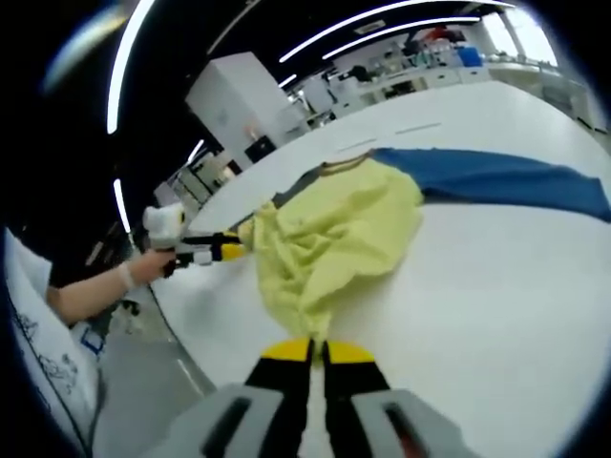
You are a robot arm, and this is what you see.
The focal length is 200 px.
Measured in 3D, the distance from the surface at (242, 396) to the surface at (237, 93) is 301 centimeters.
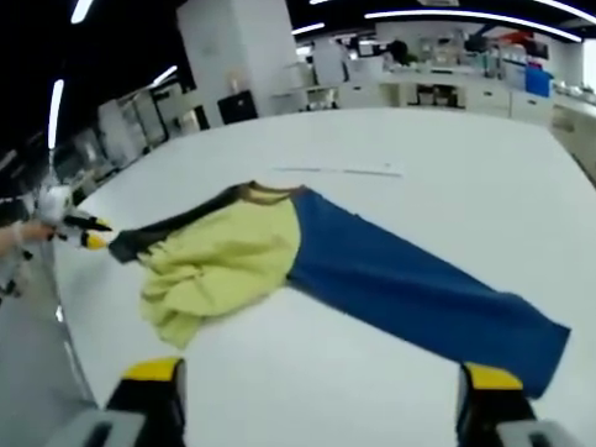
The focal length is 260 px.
Measured in 3D, the distance from the surface at (210, 135) to the surface at (331, 293) is 126 centimeters.
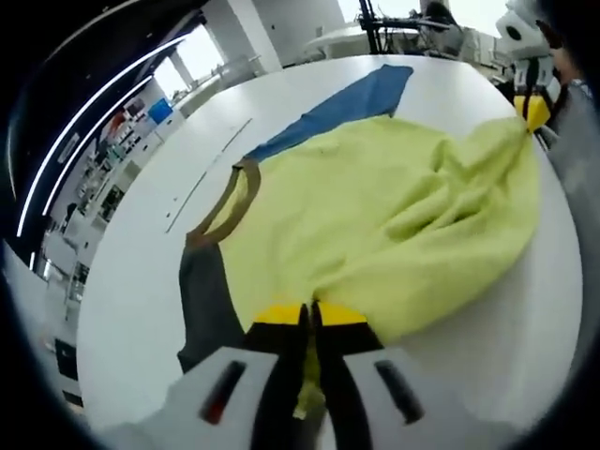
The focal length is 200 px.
Measured in 3D, the distance from the surface at (260, 322) to the surface at (194, 284) is 13 centimeters.
